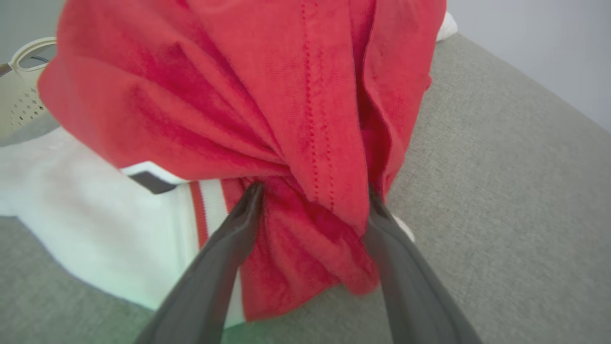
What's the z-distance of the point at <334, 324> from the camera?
8.4cm
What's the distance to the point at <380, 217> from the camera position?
8.4cm
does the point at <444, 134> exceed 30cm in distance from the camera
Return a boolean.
false
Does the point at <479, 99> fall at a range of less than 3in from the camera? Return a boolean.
false
